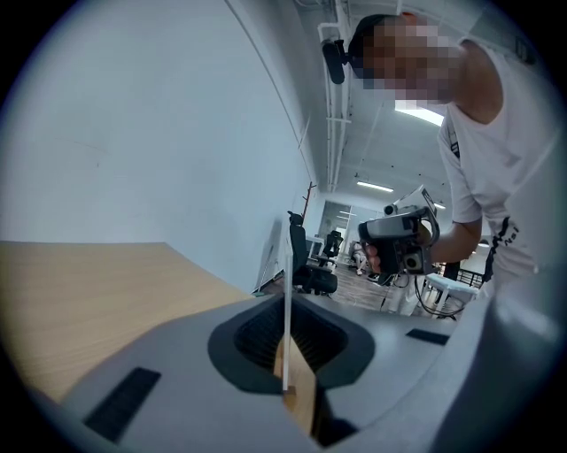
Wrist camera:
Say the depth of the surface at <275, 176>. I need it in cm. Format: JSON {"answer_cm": 136.0}
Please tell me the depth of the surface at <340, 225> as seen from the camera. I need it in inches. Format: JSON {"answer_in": 178.7}
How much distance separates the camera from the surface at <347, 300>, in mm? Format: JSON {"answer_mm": 2029}
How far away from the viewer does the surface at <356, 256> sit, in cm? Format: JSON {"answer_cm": 398.2}
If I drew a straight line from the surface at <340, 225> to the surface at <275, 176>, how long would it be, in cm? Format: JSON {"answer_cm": 384.4}
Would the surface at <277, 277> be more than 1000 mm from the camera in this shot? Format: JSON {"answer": true}
